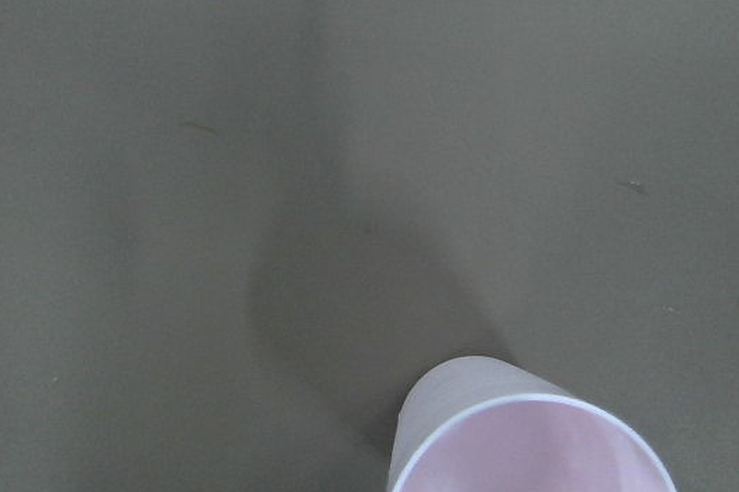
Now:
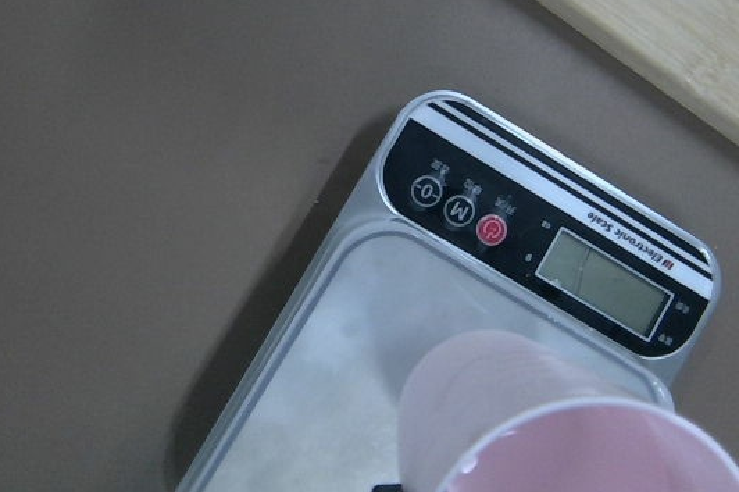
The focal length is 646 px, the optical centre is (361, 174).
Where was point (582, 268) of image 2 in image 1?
out of view
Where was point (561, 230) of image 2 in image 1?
out of view
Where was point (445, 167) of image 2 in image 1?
out of view
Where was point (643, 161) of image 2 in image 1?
out of view
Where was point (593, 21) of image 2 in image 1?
out of view
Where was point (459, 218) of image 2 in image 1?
out of view
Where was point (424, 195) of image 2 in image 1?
out of view
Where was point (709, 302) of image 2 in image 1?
out of view
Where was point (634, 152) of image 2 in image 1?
out of view
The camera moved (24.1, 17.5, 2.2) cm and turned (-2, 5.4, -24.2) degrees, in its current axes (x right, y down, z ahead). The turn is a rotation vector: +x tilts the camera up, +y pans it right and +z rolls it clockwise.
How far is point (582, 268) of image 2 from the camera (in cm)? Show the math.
Match in image 1: out of view, so can't triangulate
Depth by eye ~ 25.0 cm
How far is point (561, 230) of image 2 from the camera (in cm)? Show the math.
Match in image 1: out of view, so can't triangulate
Depth by eye ~ 24.9 cm
